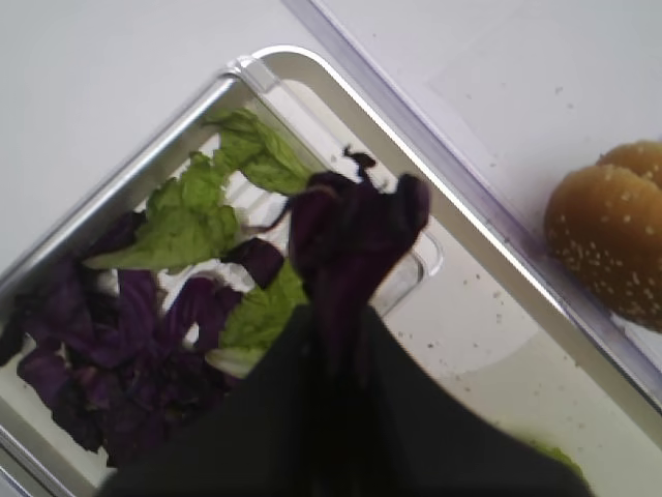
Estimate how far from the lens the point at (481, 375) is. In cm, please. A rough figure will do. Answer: 28
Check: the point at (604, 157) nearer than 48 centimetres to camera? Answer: Yep.
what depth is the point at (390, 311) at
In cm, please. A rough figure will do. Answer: 28
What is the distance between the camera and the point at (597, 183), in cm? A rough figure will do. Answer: 22
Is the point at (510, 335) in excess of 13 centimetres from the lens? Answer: Yep.
